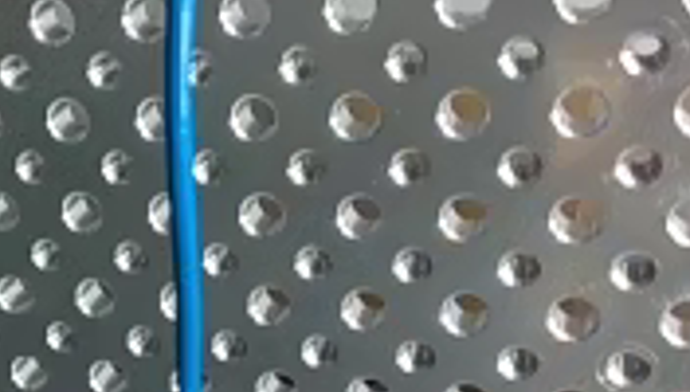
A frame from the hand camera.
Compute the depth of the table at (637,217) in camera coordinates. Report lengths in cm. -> 22.3 centimeters
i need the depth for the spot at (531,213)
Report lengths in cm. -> 22.7 centimeters
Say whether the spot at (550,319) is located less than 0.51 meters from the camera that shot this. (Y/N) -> Y
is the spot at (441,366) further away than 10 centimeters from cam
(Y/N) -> Y
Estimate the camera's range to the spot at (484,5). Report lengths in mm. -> 216 millimeters
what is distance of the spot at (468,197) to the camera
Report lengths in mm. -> 228 millimeters
